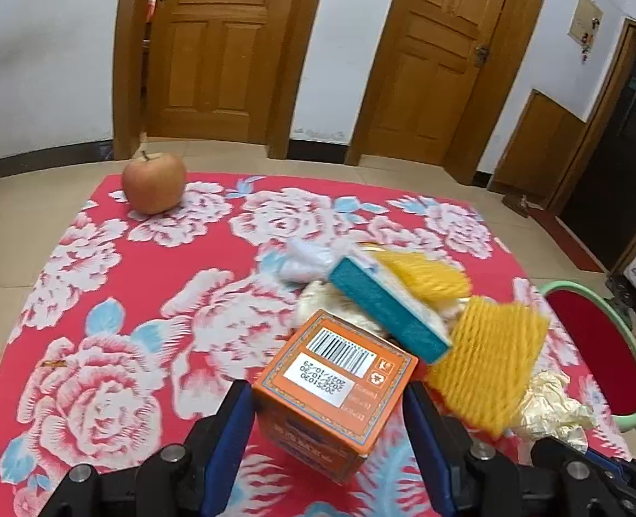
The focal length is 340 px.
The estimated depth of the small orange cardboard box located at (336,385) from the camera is ten centimetres.
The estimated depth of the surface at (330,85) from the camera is one hundred sixty-four centimetres.
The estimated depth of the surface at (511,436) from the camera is twenty centimetres.
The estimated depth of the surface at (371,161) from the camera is two hundred twelve centimetres.
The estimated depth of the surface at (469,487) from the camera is six centimetres.
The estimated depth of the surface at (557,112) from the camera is one hundred eighty-six centimetres.
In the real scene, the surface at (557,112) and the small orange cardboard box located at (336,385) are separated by two hundred seventy-four centimetres, point to point.
